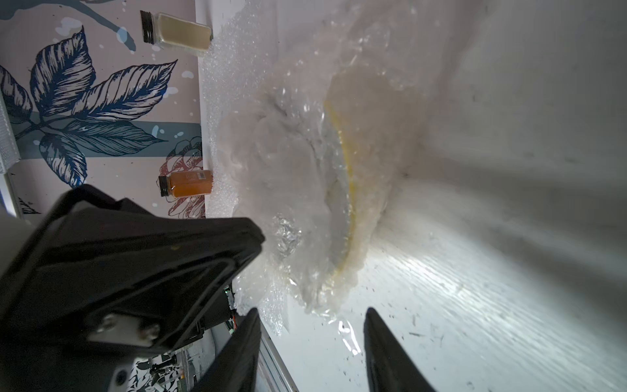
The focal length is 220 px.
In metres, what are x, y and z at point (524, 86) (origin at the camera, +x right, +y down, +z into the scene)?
(0.087, -0.041, 0.089)

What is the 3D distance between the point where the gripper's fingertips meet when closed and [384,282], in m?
0.083

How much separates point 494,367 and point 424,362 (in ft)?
0.133

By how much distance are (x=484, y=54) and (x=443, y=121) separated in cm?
3.0

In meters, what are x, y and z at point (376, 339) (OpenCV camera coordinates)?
(0.022, 0.047, 0.076)

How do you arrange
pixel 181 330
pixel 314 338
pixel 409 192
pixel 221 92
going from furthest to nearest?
pixel 221 92
pixel 314 338
pixel 409 192
pixel 181 330

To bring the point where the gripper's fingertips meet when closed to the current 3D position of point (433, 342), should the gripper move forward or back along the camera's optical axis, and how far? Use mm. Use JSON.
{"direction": "forward", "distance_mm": 39}

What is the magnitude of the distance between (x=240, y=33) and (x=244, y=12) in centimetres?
2.3

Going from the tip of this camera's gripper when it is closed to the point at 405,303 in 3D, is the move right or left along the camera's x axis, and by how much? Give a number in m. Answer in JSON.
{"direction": "right", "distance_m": 0.062}

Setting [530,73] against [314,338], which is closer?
[530,73]

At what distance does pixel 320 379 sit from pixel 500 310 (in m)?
0.213

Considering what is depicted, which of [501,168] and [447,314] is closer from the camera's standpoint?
[501,168]

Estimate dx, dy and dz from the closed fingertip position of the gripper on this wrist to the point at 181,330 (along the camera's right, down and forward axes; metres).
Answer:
(-0.065, 0.012, 0.013)

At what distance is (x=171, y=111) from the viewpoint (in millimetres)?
578

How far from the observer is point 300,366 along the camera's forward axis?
27.8 centimetres

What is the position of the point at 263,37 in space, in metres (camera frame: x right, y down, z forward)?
(-0.056, -0.170, 0.255)

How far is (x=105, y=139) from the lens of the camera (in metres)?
0.522

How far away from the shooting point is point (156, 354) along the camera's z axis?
10.7 cm

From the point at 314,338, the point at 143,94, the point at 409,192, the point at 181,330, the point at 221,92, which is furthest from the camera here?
the point at 143,94

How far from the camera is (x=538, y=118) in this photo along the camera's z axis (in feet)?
0.287

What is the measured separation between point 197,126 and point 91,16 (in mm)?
268

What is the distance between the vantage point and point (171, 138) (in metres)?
0.595

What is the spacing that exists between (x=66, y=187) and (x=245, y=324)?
69.4 centimetres

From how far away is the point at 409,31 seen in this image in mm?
122

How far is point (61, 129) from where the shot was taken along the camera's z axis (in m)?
0.477

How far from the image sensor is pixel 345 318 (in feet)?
0.650

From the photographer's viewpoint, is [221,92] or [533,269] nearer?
[533,269]
